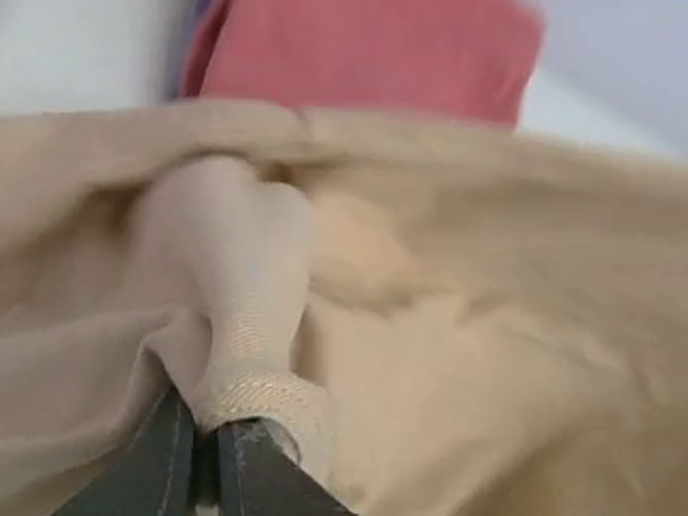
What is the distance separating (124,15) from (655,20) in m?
0.453

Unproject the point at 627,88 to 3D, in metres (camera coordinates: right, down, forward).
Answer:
(0.256, -0.155, 0.817)

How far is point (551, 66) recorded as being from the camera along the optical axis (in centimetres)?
78.9

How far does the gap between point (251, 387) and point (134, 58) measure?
16.45 inches

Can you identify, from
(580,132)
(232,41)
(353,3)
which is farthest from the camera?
(580,132)

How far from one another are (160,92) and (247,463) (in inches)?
17.22

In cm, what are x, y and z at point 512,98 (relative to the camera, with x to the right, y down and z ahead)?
(12.1, -11.6, 64.4)

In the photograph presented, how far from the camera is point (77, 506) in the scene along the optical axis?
8.5cm

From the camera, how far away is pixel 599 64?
78.6 cm

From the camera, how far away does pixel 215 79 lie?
48.1 centimetres

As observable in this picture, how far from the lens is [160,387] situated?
0.138 meters

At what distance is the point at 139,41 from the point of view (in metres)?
0.511

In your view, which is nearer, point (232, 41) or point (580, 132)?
point (232, 41)

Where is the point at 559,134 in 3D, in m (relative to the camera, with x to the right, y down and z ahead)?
(0.186, -0.107, 0.774)

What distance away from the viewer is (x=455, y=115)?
604mm

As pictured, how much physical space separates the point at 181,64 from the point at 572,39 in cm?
38.2

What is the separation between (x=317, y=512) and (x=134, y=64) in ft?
1.501

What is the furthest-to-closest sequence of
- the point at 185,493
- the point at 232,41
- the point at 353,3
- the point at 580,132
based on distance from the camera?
the point at 580,132 → the point at 353,3 → the point at 232,41 → the point at 185,493

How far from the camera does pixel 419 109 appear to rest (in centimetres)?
58.2

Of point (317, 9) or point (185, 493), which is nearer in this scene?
point (185, 493)

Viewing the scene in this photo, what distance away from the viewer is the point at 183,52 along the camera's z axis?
531mm

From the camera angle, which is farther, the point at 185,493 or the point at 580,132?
the point at 580,132

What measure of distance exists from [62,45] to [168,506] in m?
0.441
